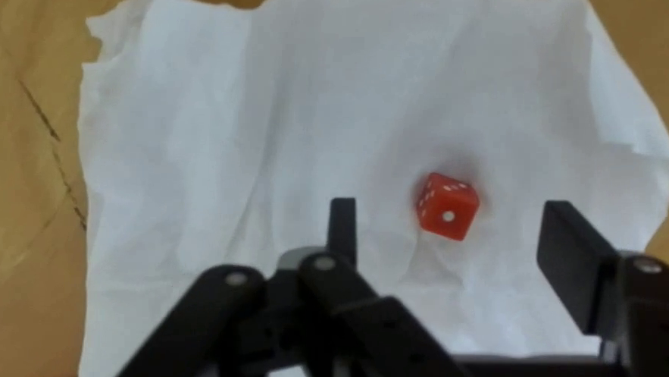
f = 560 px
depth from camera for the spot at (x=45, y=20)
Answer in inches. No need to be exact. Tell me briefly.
7 in, roughly.

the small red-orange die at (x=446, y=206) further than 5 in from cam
Yes.

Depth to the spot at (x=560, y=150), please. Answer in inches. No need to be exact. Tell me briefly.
The depth is 7 in.

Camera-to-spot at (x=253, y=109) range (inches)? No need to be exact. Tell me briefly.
7 in or so.

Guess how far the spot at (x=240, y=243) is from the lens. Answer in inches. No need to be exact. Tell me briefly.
About 8 in.

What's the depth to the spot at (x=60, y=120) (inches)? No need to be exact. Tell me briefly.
7 in from the camera.

